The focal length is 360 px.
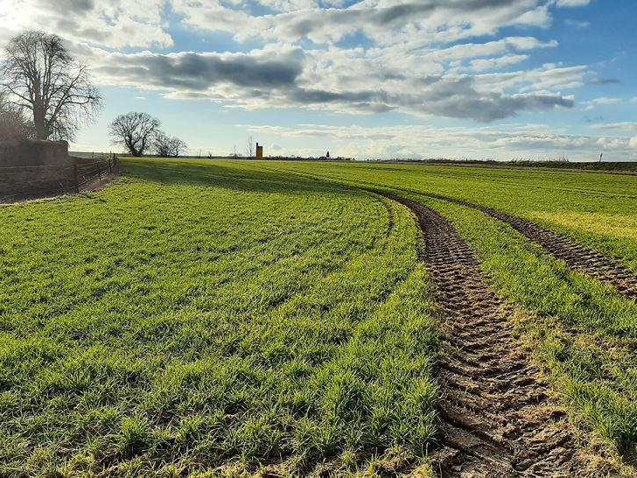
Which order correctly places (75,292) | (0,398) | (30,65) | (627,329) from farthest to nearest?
1. (30,65)
2. (75,292)
3. (627,329)
4. (0,398)

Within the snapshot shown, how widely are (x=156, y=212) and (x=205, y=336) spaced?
35.8 feet

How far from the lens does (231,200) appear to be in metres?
18.1

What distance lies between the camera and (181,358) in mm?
4260

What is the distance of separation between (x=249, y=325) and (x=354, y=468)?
2657 millimetres

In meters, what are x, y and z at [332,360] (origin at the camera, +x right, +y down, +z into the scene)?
(0.16, 1.43, 4.22)

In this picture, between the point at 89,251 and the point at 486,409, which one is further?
the point at 89,251

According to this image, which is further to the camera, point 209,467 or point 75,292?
point 75,292

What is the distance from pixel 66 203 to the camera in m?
15.8

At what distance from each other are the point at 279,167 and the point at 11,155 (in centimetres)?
3357

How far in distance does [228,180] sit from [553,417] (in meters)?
28.3

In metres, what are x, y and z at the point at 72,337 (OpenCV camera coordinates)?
(-3.32, 1.32, 4.71)

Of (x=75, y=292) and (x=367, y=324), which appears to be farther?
(x=75, y=292)

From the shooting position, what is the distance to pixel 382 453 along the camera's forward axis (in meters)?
3.04

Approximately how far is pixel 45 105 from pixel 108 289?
4410cm

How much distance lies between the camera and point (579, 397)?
11.8 ft

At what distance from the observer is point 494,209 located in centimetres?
1770

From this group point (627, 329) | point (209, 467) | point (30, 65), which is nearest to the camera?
point (209, 467)

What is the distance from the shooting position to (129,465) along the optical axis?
9.24 feet

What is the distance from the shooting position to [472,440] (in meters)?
3.18

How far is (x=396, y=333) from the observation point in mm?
4883

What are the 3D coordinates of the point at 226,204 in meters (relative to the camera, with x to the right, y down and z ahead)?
(-4.39, -1.64, 16.82)

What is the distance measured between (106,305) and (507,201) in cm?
2047
